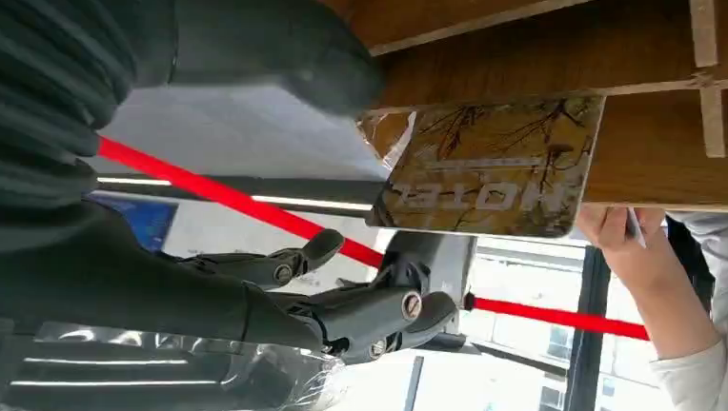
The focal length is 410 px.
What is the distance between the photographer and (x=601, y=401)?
2802 millimetres

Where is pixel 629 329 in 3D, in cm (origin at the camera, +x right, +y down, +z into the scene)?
(79.5, 37.3, 120.0)

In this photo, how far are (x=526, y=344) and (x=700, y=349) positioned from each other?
9.699ft

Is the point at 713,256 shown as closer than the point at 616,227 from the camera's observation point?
No

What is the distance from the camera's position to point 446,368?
11.760ft

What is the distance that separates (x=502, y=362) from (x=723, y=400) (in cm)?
296.8

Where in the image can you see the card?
[493,166]

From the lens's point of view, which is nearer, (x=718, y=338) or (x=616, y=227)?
(x=616, y=227)

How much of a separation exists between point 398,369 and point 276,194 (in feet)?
6.248

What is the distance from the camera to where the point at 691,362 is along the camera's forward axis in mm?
618

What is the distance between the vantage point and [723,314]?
67.6 cm

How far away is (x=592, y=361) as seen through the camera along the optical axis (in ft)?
9.415

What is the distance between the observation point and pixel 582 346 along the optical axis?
9.552 ft

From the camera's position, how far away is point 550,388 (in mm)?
3082

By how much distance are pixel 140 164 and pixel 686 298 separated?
3.007 ft

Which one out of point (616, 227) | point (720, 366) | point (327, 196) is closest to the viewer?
point (616, 227)

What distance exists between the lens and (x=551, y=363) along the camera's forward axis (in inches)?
122.67

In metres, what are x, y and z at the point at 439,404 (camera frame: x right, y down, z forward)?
(0.650, 1.708, 3.513)
